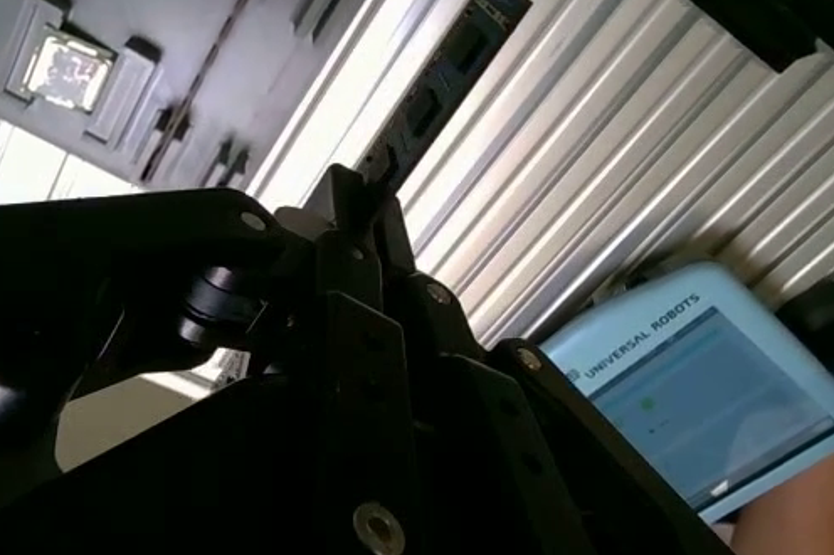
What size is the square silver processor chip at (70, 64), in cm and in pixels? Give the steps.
Actual size ≈ 3.5 cm
Edge pixels: (54, 103), (81, 40)
Size in pixels = sqrt((81 - 54)^2 + (103 - 40)^2) = 69 px
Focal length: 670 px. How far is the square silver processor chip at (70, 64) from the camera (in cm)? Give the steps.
Depth = focal length * actual size / size in pixels = 670 * 3.5 / 69 = 34.0 cm
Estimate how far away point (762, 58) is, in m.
0.21
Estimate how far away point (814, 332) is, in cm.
42.6
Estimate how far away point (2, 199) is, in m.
0.38
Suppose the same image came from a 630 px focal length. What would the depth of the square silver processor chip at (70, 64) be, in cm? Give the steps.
Depth = focal length * actual size / size in pixels = 630 * 3.5 / 69 = 32.0 cm
